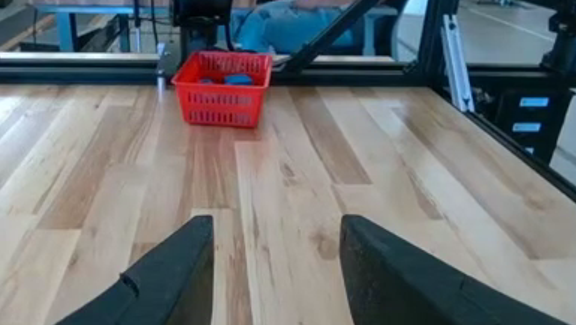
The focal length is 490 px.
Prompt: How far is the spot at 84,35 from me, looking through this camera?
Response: about 2.012 metres

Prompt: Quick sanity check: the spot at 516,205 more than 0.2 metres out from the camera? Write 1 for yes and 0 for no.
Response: 1

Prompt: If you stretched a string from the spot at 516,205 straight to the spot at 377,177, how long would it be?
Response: about 0.128 metres

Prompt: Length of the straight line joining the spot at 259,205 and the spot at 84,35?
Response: about 1.885 metres

